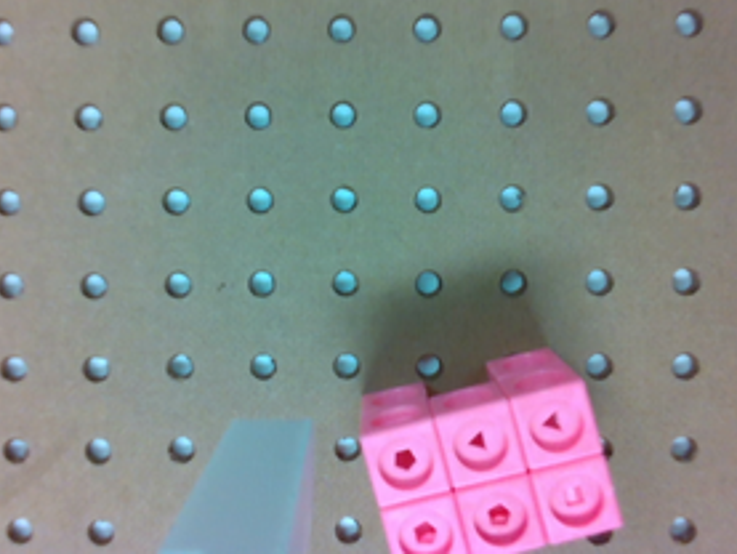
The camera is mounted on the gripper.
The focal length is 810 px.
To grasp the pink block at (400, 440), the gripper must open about 0.018 m.
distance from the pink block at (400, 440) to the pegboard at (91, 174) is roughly 0.120 m
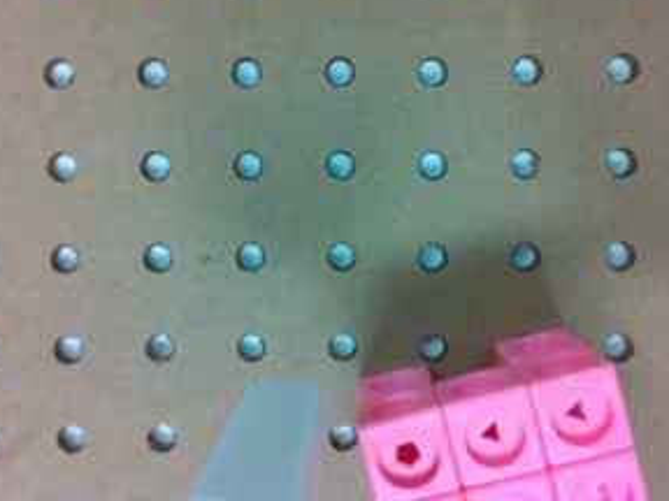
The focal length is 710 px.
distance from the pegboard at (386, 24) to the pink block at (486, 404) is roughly 0.101 m
